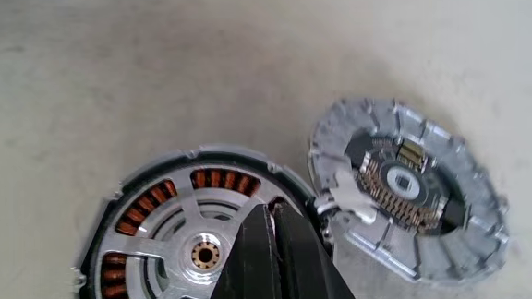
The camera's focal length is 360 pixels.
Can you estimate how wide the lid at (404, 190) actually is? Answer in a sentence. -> The lid at (404, 190) has a width of 8.8 centimetres.
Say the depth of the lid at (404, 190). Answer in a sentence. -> In this image, the depth of the lid at (404, 190) is roughly 15.5 centimetres.
